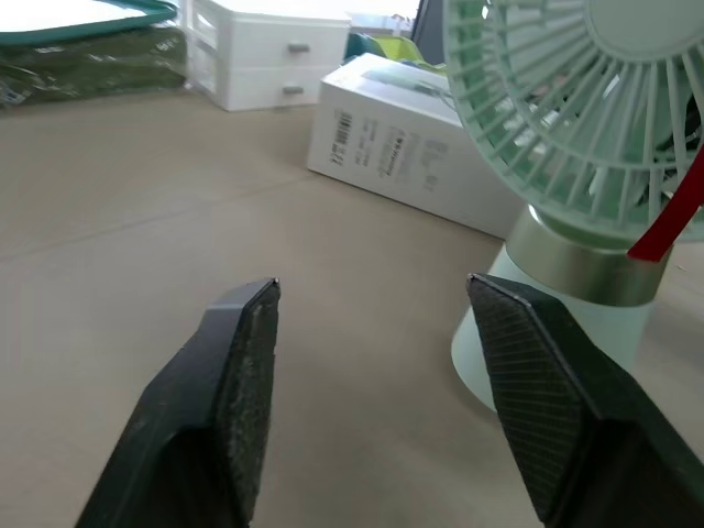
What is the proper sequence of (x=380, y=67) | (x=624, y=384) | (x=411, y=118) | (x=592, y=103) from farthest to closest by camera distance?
(x=380, y=67)
(x=411, y=118)
(x=592, y=103)
(x=624, y=384)

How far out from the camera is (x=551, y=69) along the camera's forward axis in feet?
0.540

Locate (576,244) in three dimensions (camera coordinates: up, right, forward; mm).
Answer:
(6, 97, 188)

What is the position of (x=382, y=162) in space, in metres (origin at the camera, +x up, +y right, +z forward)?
(0.089, 0.025, 0.397)

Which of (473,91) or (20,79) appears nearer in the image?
(473,91)

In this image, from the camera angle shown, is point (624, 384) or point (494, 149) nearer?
point (624, 384)

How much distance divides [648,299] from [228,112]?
46.5 cm

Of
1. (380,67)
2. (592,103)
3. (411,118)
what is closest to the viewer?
(592,103)

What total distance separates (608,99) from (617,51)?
0.016 m

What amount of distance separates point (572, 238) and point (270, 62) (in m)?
0.427

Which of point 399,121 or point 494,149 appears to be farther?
point 399,121

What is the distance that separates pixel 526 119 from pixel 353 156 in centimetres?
24.4

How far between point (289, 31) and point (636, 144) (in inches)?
17.31

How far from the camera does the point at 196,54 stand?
51.4cm

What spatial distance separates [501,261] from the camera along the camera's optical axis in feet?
0.765

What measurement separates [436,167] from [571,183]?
0.211m

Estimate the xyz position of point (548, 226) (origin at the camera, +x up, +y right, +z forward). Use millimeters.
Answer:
(15, 89, 198)

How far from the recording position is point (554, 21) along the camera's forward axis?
157mm

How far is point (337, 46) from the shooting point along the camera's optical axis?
54.5cm

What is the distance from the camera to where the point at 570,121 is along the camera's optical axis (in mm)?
169

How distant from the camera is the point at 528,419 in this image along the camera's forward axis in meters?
0.072

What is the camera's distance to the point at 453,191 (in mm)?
387

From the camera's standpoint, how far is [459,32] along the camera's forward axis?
6.99 inches
